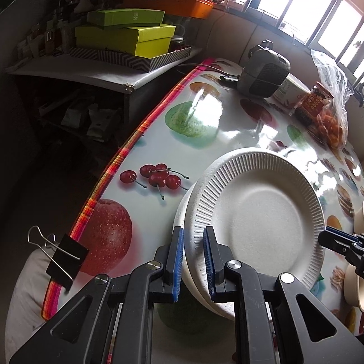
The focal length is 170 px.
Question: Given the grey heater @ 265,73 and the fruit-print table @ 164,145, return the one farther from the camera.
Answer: the grey heater

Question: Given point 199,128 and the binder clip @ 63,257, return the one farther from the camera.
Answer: point 199,128

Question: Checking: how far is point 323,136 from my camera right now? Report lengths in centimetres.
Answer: 38.6 centimetres

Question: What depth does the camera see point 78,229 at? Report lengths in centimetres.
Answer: 14.9 centimetres

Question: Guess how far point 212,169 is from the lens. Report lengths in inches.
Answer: 5.7 inches

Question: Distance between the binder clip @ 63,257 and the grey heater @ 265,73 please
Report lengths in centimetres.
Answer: 45.9 centimetres

